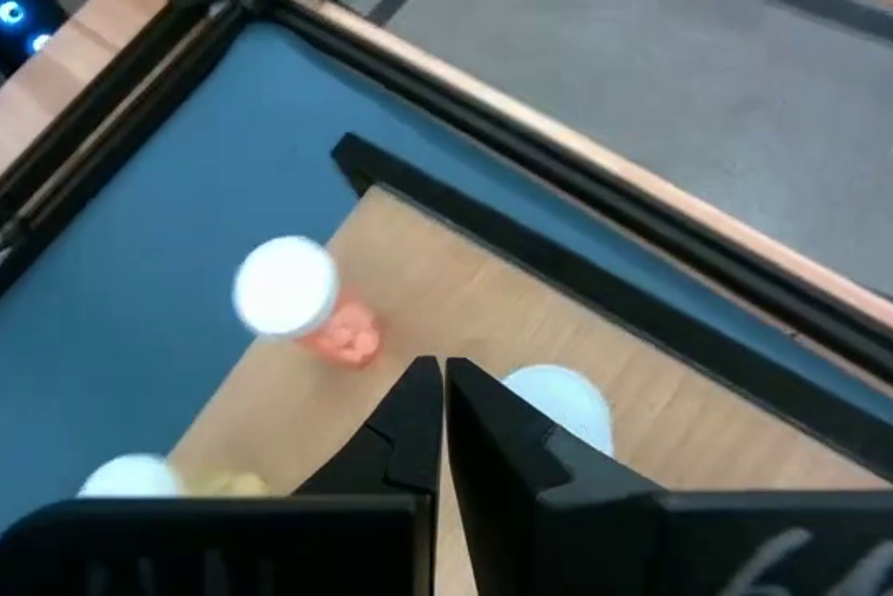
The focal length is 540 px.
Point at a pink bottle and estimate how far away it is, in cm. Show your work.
Pixel: (295, 305)
Edge pixels: (297, 339), (329, 252)
Apparent size = √((329 - 297)² + (339 - 252)²) = 93 px
True size ≈ 2.4 cm
Distance = focal length · true size / apparent size = 540 · 2.4 / 93 = 13.9 cm
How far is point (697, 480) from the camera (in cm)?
15.7
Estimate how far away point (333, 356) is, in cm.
18.7
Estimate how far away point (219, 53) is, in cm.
45.0
